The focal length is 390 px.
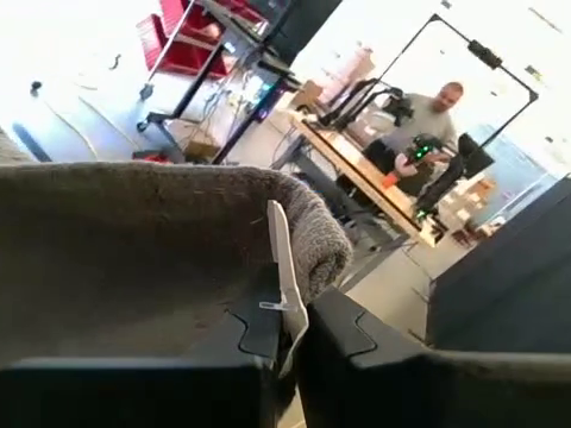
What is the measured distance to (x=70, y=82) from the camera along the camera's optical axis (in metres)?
2.744

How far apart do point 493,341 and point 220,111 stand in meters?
2.622

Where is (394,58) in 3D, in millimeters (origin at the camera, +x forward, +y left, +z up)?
(3155, -859, 1239)

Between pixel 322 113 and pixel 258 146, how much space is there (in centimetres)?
72.7

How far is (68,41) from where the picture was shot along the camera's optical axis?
10.045ft

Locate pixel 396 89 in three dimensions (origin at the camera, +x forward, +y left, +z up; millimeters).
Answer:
(2950, -819, 926)

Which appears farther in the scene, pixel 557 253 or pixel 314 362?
pixel 557 253

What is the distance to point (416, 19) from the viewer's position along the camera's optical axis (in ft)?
10.201

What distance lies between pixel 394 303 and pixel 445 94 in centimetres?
184.1

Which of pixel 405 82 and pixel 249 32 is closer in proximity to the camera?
pixel 249 32

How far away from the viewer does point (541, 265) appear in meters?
3.173

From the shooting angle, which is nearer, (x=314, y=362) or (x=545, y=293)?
(x=314, y=362)

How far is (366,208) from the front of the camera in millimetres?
2774

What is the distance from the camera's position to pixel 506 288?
10.702 feet

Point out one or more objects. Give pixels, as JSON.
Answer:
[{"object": "white tag", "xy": [278, 257]}]

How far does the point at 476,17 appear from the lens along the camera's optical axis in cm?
313.6

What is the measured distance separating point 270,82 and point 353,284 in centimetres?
161.2

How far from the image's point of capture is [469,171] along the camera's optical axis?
2976 mm
